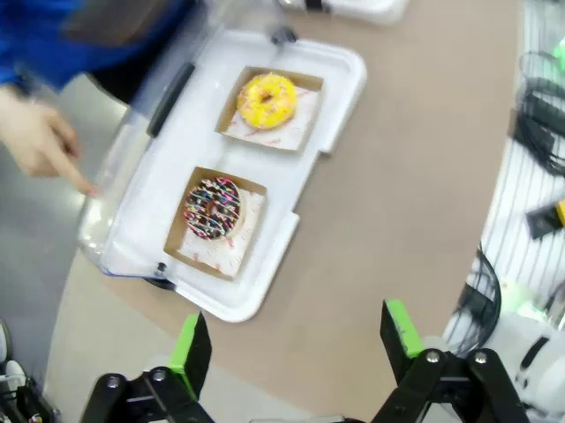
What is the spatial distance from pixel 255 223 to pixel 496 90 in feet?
1.496

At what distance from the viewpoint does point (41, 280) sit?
1.738 m

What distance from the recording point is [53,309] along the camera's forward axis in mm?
1665

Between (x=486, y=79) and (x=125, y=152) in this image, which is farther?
(x=486, y=79)

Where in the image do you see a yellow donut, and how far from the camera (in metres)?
(267, 99), 0.479 metres

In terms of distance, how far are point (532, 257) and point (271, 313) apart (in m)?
0.507

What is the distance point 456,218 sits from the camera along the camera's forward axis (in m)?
0.406

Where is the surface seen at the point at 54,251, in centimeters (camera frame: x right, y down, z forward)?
(-152.3, 23.7, 174.3)

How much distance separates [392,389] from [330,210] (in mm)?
277

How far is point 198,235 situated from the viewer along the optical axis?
464mm

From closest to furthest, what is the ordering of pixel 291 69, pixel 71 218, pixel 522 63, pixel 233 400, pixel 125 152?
pixel 125 152 < pixel 291 69 < pixel 522 63 < pixel 233 400 < pixel 71 218

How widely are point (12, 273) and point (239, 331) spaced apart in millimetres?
2515

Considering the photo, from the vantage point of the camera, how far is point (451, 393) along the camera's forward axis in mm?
88

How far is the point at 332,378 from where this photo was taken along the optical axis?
0.413m

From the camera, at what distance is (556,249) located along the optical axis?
465 millimetres

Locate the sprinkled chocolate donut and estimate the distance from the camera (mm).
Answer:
(213, 209), 453 mm

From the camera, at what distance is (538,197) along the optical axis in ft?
1.637

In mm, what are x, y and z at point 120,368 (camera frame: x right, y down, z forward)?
(-891, 841, 1460)

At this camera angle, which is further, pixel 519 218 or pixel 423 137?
pixel 519 218
